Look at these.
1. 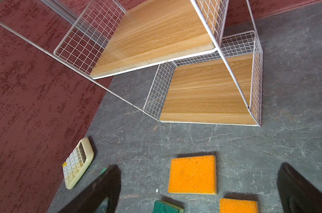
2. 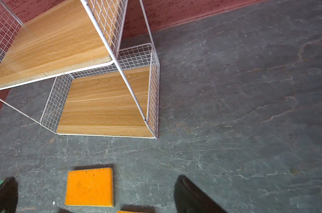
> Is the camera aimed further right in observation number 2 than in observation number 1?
Yes.
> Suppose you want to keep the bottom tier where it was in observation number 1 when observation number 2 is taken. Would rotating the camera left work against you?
No.
